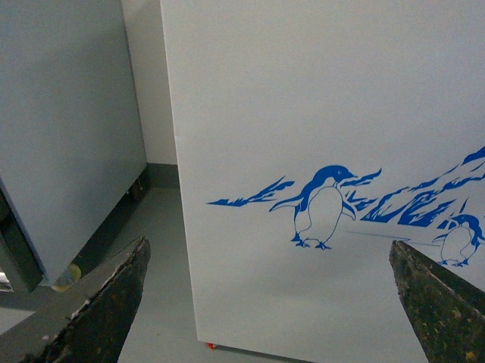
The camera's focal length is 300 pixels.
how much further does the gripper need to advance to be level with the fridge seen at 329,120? 23.0cm
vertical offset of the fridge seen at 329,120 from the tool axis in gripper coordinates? 2.9cm down
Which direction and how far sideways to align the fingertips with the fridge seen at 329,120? 8.2cm right
